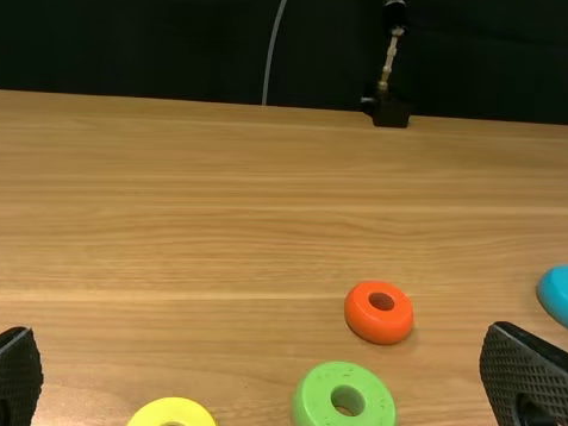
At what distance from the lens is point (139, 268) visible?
322mm

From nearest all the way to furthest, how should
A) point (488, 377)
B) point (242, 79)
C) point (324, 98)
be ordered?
point (488, 377), point (242, 79), point (324, 98)

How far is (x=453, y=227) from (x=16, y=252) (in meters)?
0.357

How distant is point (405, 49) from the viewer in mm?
703

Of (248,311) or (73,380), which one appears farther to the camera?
(248,311)

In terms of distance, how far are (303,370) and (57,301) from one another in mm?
157

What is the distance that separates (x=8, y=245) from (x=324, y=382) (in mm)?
237

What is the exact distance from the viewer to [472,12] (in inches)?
27.13

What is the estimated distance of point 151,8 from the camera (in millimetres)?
579

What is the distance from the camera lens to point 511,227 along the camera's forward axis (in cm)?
44.3

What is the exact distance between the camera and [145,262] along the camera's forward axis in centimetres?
32.7

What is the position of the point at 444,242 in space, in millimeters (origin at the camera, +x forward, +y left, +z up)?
(407, -136, -24)

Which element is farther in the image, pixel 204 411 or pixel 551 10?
pixel 551 10

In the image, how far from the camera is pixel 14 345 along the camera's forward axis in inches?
2.86

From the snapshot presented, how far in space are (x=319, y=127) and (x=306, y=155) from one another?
0.276 feet

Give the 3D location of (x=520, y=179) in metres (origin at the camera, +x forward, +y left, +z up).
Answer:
(0.534, -0.264, 0.039)

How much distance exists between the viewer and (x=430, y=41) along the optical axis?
703 millimetres

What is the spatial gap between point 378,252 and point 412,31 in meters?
0.448

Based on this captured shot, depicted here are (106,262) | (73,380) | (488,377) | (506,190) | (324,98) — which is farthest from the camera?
(324,98)

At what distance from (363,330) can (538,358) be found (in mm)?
228

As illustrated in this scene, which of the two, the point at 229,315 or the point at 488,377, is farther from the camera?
the point at 229,315

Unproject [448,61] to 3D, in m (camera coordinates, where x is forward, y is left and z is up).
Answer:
(0.726, -0.254, 0.236)

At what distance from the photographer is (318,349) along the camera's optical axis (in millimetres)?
289
